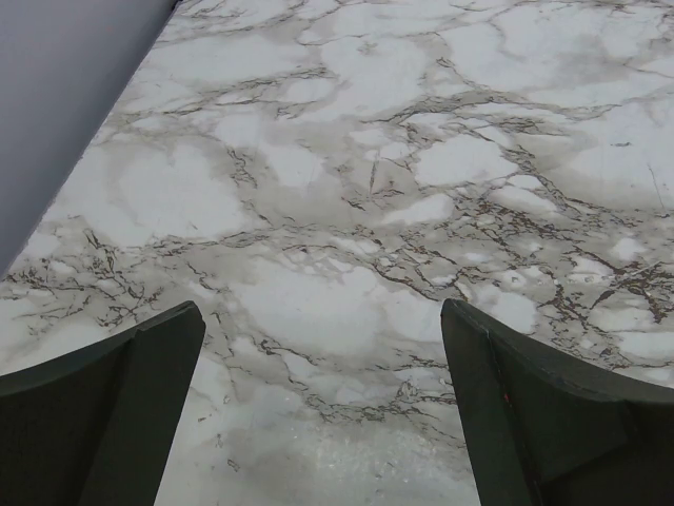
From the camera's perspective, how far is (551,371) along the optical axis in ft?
0.270

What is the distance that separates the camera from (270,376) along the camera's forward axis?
0.195 m

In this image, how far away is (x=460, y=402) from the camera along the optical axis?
0.130m

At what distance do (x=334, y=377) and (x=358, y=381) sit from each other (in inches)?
0.45

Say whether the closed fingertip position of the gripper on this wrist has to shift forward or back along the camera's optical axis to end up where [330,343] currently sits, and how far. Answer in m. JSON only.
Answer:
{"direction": "forward", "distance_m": 0.050}

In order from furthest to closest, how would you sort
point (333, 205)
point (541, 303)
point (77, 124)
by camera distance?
point (77, 124) → point (333, 205) → point (541, 303)

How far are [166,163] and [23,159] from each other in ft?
0.336

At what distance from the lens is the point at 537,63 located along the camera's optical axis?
0.280 metres

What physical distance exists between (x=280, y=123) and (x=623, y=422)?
0.876 ft

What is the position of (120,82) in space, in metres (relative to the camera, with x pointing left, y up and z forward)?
(0.196, 0.156, 0.364)

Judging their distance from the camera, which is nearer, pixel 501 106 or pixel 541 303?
pixel 541 303

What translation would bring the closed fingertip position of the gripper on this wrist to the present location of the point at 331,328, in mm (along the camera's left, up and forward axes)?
(-2, -16, 54)

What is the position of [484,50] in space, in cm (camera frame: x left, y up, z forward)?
(-10.4, 15.0, 29.4)

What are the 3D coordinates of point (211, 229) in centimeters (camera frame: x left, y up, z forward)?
(7.7, 1.7, 24.4)

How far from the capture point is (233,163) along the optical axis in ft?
0.885

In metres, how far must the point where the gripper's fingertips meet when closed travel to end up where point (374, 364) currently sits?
0.057

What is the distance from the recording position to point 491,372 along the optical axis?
10.4 centimetres

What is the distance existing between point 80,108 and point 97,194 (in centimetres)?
10.2

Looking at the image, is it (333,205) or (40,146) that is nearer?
(333,205)

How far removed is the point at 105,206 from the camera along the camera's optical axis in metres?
0.266

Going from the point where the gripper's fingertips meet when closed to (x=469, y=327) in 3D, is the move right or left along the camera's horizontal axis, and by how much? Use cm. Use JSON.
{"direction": "right", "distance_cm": 4.5}

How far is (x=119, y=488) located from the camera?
0.093 metres

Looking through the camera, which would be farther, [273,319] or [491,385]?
[273,319]

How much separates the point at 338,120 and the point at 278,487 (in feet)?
0.714

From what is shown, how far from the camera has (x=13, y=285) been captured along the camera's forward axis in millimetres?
244

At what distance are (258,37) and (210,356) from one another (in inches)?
10.65

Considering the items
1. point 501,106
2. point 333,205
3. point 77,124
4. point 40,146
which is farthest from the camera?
point 77,124
